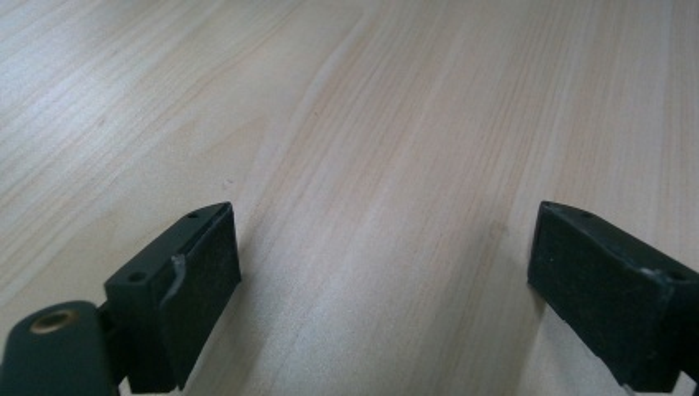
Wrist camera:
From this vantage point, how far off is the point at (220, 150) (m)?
Roughly 0.122 meters.
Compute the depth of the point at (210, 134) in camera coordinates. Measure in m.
Roughly 0.125 meters.
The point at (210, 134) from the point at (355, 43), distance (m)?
Roughly 0.070 meters.
